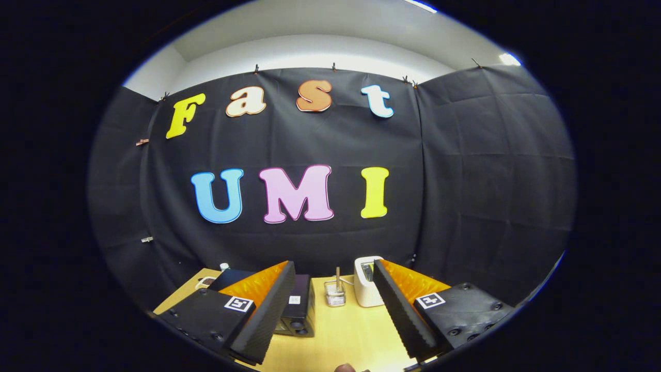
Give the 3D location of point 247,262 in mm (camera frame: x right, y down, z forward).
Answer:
(-498, 450, 789)

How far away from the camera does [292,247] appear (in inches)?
32.37

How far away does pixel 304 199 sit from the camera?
825 millimetres

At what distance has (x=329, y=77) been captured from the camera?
2.677 ft

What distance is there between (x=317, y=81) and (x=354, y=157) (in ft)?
1.958

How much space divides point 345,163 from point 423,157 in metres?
0.527

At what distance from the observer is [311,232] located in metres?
0.838

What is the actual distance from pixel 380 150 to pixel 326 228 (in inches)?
22.26

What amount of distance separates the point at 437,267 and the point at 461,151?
78.0cm

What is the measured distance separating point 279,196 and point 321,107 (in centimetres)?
59.6

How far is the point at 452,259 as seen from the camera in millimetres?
709

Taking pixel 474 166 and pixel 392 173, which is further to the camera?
pixel 392 173

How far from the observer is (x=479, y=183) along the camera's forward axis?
1.981 ft

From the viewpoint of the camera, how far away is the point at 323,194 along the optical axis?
0.840 meters

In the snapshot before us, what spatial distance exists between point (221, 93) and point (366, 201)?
115.5cm

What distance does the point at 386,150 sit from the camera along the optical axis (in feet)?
2.953

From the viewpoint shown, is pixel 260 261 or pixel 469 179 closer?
pixel 469 179

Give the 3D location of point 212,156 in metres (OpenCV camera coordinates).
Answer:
(-0.658, -0.225, 0.715)

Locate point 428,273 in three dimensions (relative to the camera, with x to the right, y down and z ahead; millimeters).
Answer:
(593, 589, 841)

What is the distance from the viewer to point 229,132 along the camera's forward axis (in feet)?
2.371
